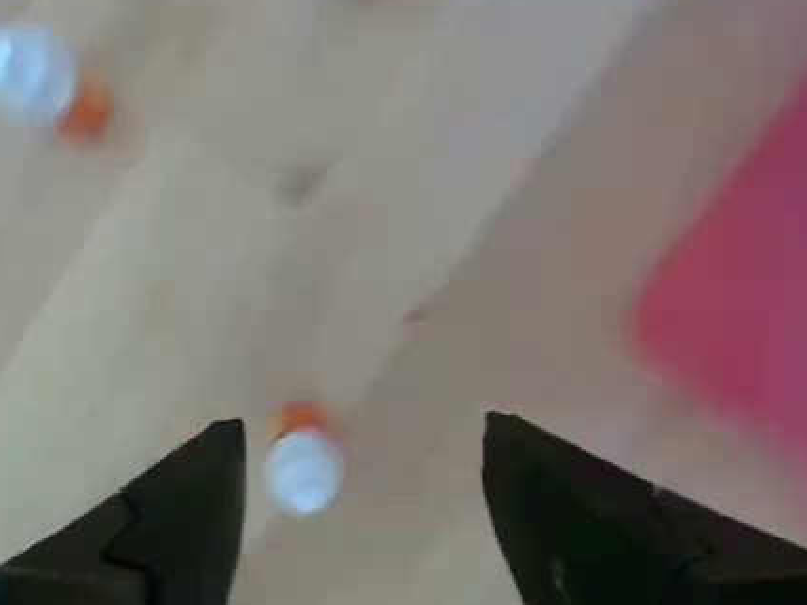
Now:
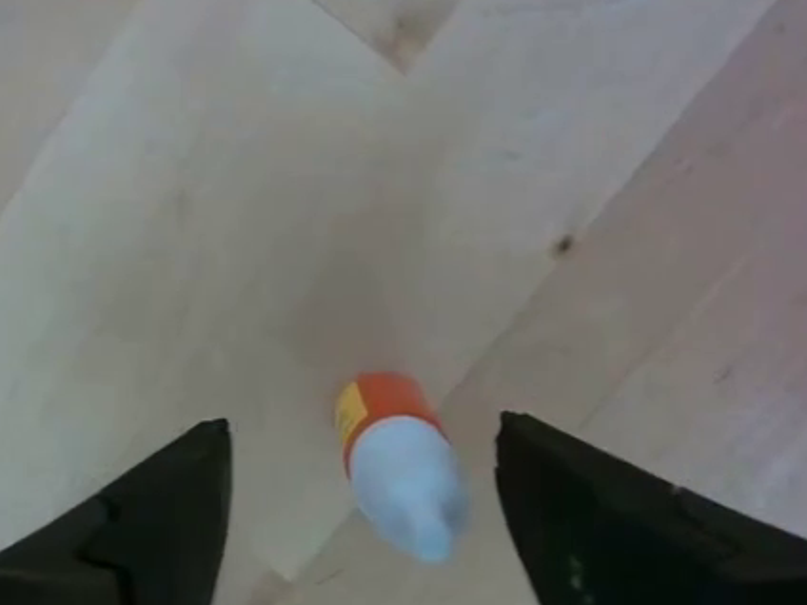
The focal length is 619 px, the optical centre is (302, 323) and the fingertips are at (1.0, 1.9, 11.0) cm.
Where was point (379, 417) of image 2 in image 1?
[287, 432]
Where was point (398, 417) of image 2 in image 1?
[298, 432]
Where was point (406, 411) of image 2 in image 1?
[305, 428]
